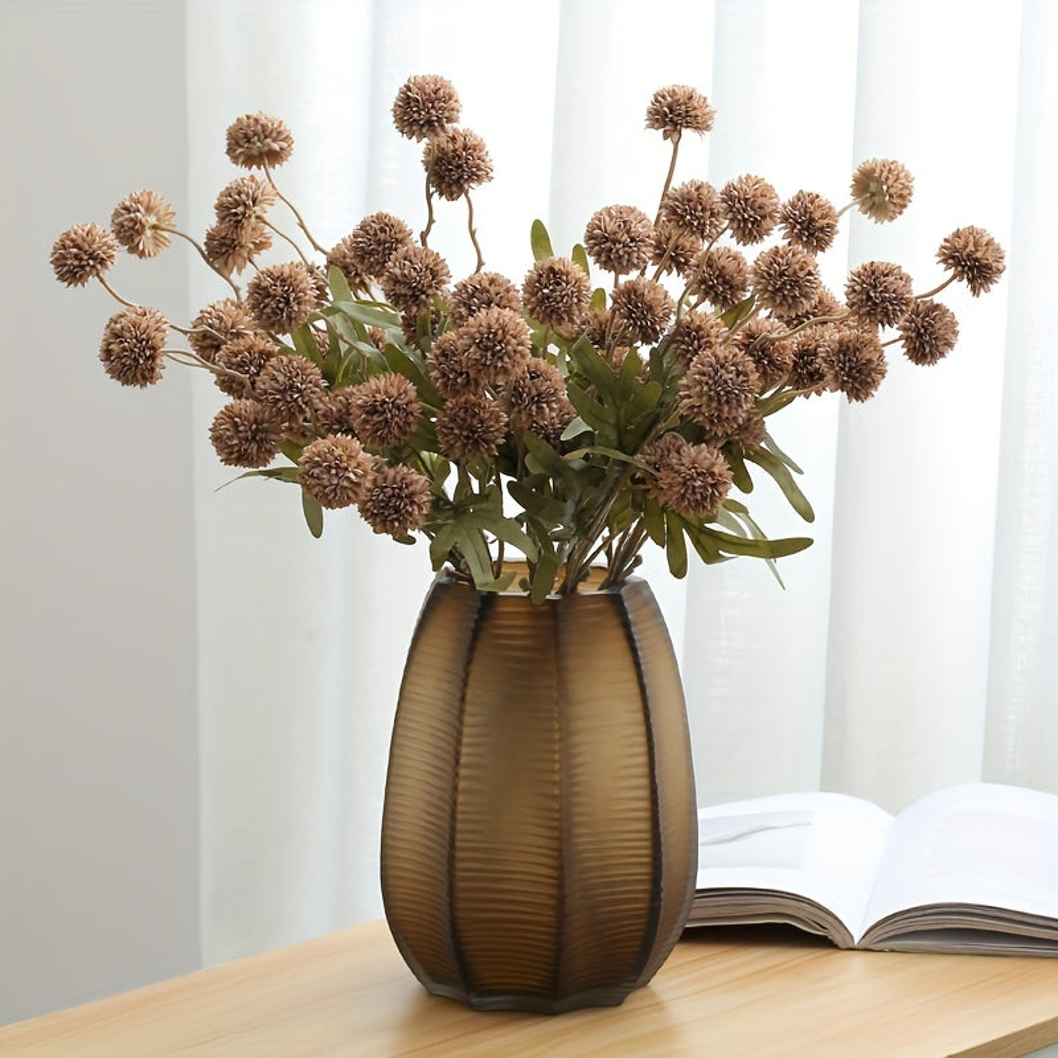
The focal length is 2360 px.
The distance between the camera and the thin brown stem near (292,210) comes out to 1.35 m.
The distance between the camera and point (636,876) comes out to 1.43 m.
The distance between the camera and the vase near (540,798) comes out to 1.41 m.
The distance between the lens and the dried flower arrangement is 1.44 m.
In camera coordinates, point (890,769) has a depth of 1.98 m.
